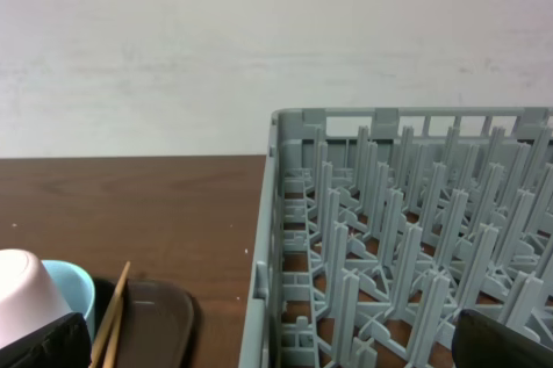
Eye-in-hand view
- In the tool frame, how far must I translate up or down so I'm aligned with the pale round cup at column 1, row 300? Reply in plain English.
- For the arm to point straight at the pale round cup at column 1, row 300, its up/down shift in the gripper's own frame is 0.074m down.
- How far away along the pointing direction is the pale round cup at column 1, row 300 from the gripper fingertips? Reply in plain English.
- The axial distance from the jaws to the pale round cup at column 1, row 300 is 0.109m.
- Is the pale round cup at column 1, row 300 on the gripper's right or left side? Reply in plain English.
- Relative to the end effector, the pale round cup at column 1, row 300 falls on the left.
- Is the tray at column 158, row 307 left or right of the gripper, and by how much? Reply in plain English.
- To be in line with the tray at column 158, row 307, the fingertips should slide 0.093m to the left.
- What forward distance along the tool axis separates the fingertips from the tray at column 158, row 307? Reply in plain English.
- Looking down the gripper's axis, the fingertips are behind the tray at column 158, row 307 by 0.192m.
